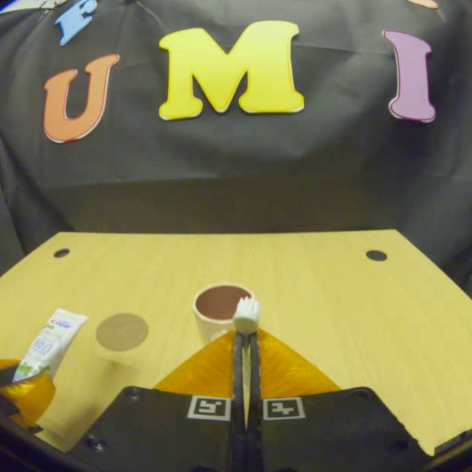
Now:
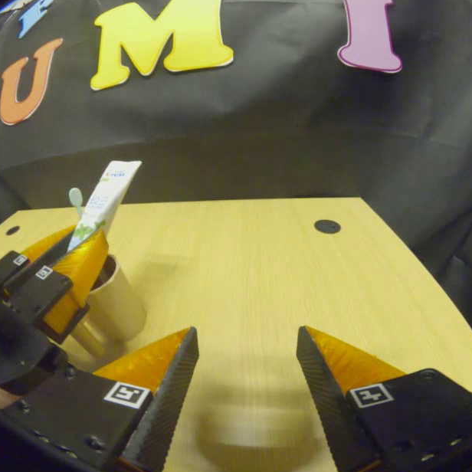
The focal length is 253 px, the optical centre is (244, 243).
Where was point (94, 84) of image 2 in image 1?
[164, 113]
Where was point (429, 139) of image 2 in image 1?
[452, 177]
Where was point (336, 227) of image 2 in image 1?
[384, 255]
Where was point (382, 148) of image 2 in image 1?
[417, 187]
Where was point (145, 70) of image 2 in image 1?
[219, 107]
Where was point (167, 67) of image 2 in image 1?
[242, 106]
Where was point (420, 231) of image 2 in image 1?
[443, 255]
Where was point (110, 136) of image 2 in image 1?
[181, 169]
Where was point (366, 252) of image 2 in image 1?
[413, 275]
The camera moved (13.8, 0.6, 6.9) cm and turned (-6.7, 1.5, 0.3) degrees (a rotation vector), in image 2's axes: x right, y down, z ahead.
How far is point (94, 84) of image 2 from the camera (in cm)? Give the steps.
In image 1: (164, 113)
Lens distortion: too large to triangulate
Depth by eye ≈ 39.9 cm
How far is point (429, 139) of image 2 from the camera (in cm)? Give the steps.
In image 1: (452, 177)
Lens distortion: too large to triangulate
Depth by eye ≈ 42.9 cm
